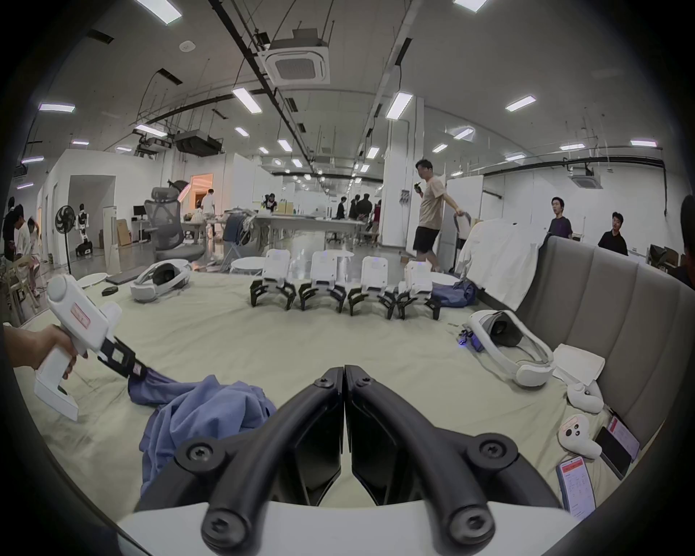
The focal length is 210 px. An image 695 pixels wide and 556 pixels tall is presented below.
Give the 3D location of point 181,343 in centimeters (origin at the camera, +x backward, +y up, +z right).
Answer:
(-37.6, -15.8, -40.3)

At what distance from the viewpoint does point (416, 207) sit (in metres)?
4.920

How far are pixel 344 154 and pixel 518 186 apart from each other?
681.9cm

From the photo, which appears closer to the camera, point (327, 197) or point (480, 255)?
point (480, 255)

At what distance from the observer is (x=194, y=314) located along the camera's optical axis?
20.40 inches

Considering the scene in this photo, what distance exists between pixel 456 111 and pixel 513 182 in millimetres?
3304

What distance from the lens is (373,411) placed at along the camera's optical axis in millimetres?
68

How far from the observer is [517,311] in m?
0.572

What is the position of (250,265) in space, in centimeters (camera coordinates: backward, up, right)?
(-126.5, 8.7, -64.5)

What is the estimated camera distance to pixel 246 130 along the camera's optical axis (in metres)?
5.611

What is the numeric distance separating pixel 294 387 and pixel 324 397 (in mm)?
314

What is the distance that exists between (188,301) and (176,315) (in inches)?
4.54

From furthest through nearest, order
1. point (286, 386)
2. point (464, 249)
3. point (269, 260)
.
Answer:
1. point (464, 249)
2. point (269, 260)
3. point (286, 386)

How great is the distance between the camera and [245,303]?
650mm

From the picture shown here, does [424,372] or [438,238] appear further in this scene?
[438,238]

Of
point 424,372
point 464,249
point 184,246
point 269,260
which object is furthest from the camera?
point 184,246

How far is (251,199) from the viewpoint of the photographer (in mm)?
6680

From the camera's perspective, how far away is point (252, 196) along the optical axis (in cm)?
670.6

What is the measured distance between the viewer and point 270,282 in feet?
2.165

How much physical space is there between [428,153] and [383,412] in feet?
26.193

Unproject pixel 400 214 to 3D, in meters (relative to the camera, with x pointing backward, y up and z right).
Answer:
(-5.699, 1.855, 1.534)

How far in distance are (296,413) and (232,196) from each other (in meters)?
7.403

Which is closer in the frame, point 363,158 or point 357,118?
point 357,118
